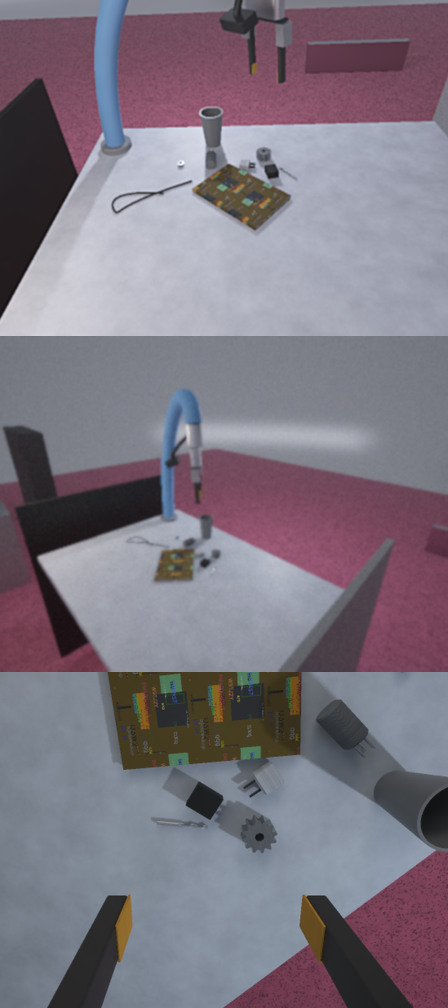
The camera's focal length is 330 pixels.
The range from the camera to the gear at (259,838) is 41.2cm.
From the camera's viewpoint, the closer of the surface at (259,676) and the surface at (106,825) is the surface at (259,676).
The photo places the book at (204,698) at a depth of 35.7cm.
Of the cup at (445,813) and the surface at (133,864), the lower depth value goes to the cup at (445,813).
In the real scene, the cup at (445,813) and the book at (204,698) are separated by 27.5cm, point to point.
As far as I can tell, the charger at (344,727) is 35.3cm from the camera.
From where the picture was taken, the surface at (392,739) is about 39.2cm away.
